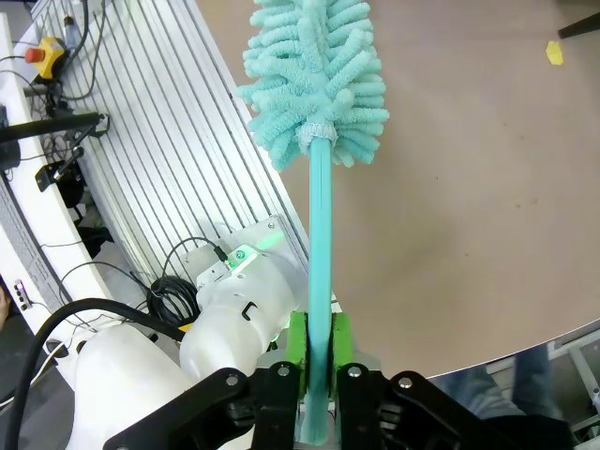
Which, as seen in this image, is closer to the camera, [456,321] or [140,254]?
[456,321]

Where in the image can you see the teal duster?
[319, 84]

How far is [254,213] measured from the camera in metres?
0.60

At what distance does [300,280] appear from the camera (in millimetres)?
575

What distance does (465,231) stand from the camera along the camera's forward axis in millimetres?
358

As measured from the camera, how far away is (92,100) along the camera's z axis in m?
0.63

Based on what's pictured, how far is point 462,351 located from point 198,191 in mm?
526

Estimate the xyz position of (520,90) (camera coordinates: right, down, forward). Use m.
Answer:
(0.239, -0.149, 0.278)

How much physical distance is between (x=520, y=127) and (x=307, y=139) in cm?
28.5

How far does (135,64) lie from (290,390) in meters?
0.67

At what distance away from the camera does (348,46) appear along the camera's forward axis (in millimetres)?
143

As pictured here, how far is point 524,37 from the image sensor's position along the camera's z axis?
25.3 centimetres

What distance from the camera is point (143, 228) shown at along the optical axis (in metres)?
0.71

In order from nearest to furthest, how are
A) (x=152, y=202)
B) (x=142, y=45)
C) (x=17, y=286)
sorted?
1. (x=142, y=45)
2. (x=152, y=202)
3. (x=17, y=286)

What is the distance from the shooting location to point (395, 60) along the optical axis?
0.32 m

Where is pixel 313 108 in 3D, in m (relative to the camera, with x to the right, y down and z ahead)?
(0.010, -0.056, 0.146)

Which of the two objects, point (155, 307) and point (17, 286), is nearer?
point (155, 307)

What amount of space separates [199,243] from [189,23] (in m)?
0.42
